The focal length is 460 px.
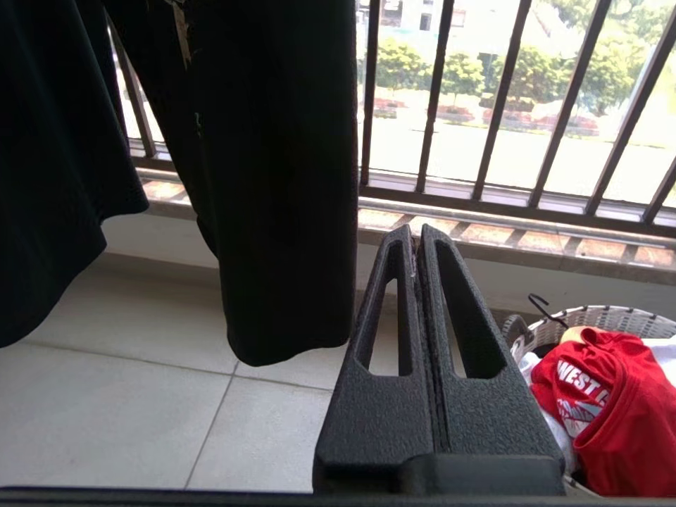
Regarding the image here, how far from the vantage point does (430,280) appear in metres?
0.101

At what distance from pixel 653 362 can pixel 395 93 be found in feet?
2.175

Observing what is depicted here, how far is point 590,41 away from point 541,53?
8.2 cm

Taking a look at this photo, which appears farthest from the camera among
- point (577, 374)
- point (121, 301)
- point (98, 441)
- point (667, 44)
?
point (121, 301)

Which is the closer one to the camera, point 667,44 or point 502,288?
point 667,44

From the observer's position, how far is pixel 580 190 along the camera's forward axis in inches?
38.47

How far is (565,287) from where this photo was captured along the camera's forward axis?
988 millimetres

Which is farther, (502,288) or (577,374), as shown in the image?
(502,288)

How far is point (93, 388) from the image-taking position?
1.006 metres

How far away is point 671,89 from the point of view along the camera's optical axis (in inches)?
31.62

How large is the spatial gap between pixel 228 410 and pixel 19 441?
1.279 ft

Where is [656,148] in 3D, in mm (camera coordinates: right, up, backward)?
(651, 216, -881)

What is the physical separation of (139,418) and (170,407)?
0.060m

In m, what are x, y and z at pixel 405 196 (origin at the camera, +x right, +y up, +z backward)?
(0.153, 0.126, -1.011)

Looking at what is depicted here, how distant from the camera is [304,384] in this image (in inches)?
39.83

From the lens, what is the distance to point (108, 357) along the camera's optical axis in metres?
1.060

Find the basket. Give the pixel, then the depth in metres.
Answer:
(599,313), 0.748 metres

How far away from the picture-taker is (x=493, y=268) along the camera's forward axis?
991 mm
